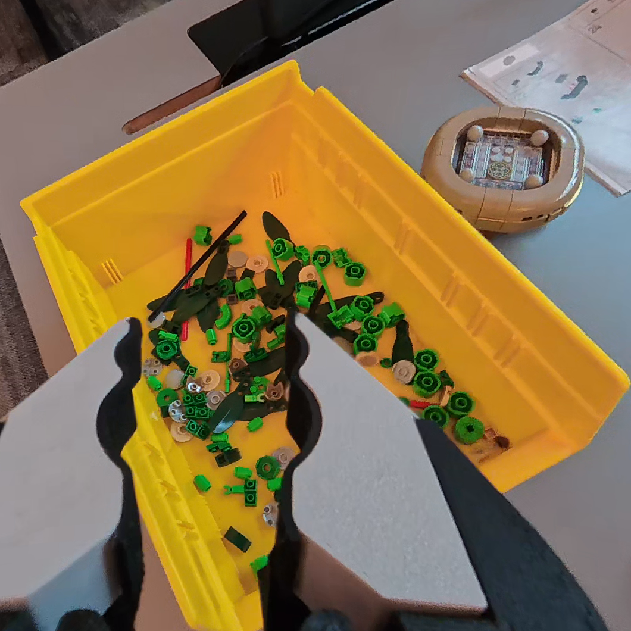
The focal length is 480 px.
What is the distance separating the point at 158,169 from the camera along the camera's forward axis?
13.33 inches

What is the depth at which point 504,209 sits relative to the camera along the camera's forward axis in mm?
349

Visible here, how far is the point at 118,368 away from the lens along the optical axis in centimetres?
10.0

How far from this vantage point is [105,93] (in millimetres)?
505

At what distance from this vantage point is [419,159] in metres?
0.442

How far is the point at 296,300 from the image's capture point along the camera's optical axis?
36.1cm

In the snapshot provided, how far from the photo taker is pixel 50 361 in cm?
34.9

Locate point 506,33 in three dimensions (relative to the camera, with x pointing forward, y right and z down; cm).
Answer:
(51.3, 16.3, -25.3)

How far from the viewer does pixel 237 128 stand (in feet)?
1.167

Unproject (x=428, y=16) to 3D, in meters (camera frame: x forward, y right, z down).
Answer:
(0.533, 0.099, -0.286)

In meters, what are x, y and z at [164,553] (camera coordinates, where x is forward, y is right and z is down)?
(0.192, -0.067, 0.105)

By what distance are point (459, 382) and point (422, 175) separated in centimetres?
14.9

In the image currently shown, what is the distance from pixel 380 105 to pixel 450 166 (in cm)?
14.6

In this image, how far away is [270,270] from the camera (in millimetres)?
380
